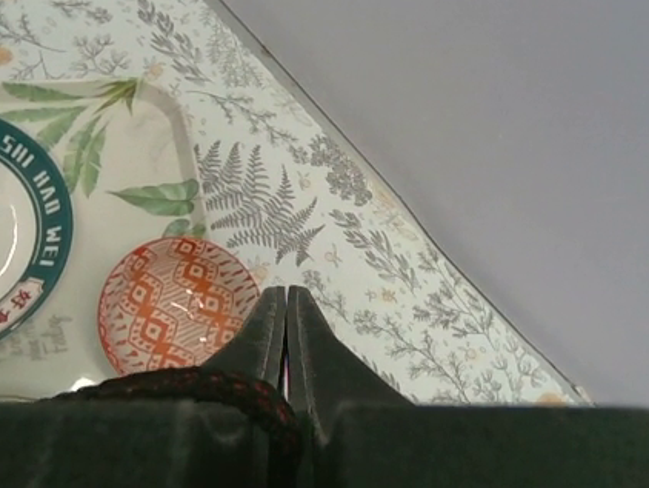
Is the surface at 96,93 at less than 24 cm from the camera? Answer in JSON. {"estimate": false}
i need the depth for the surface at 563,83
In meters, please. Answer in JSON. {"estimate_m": 0.43}
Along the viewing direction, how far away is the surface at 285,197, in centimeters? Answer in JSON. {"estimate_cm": 55}
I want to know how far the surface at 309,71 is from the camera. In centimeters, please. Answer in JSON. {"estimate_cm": 60}
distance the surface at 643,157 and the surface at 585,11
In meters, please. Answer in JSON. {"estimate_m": 0.11}
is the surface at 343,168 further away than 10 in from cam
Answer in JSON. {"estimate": true}
